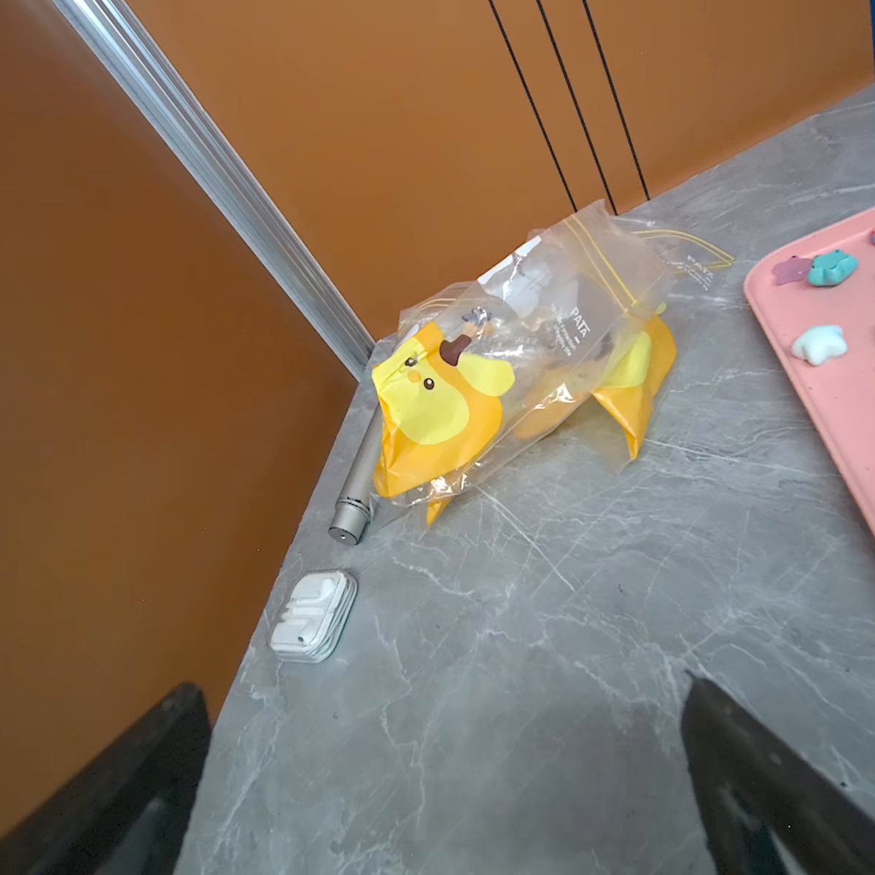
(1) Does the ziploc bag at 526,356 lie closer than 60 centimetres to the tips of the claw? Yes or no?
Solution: yes
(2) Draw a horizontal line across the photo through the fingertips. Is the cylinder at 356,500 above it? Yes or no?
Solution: yes
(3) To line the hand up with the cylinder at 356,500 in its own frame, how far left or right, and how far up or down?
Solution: 7.2 centimetres left, 13.4 centimetres down
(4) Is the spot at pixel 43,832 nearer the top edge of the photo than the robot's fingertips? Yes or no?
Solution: no
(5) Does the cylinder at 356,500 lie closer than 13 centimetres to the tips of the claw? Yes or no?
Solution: no
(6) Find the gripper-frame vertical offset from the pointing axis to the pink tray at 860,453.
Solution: 2.1 centimetres down
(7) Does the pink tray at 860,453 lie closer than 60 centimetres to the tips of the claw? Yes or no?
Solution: yes
